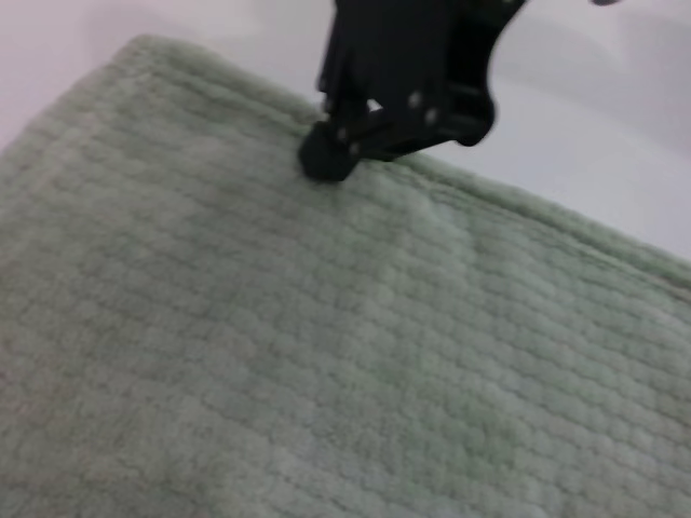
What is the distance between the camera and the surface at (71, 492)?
Approx. 0.192 meters
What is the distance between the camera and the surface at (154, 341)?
Approx. 0.222 meters
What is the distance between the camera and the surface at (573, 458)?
Approx. 0.228 meters
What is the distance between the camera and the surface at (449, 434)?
Approx. 0.224 meters
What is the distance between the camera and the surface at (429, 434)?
Approx. 0.222 meters
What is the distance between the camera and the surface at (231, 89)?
Approx. 0.288 meters
